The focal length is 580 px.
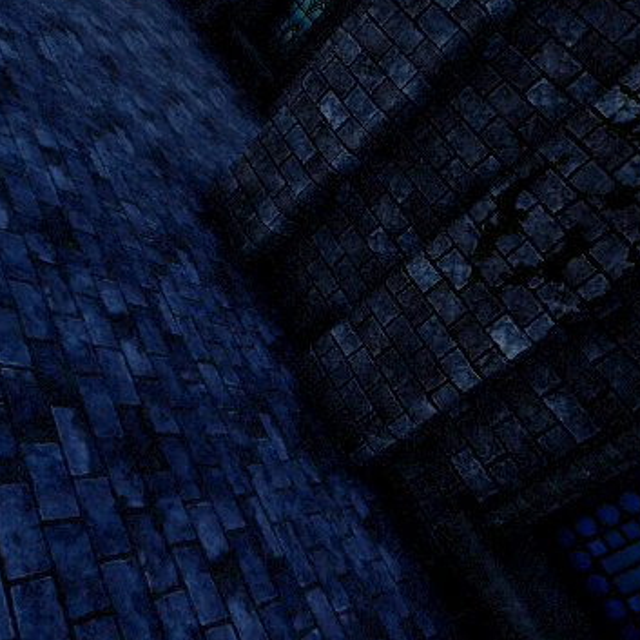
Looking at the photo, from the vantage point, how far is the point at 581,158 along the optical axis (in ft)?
12.2

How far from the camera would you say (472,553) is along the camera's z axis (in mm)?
3625

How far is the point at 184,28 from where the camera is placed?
32.5ft

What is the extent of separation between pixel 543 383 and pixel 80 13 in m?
6.08

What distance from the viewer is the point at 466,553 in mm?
3642

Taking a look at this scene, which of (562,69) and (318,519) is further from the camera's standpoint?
(562,69)

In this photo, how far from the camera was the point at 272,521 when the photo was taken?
3.15 metres

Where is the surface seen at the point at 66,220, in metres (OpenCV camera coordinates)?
(-1.59, -0.61, 3.56)

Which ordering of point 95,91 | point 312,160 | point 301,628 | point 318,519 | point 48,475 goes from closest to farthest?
point 48,475 → point 301,628 → point 318,519 → point 312,160 → point 95,91

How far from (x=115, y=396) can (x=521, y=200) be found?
277 centimetres

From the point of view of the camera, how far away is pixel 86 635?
195cm

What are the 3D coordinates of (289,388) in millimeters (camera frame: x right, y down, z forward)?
(-245, 525, 4303)

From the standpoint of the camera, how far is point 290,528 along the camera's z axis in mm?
3225

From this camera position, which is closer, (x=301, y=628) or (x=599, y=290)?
(x=301, y=628)

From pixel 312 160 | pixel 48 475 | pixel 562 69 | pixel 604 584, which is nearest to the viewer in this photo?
pixel 48 475

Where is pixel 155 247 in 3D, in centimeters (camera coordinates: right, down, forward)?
(-121, -52, 418)

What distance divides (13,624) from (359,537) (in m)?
2.31

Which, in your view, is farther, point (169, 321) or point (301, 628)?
point (169, 321)

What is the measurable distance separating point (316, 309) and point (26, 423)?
287 centimetres

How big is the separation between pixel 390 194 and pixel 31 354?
3.04 metres

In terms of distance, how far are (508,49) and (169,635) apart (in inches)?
170

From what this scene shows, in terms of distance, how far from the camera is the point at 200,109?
742 centimetres

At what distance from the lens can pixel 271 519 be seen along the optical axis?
3144 millimetres
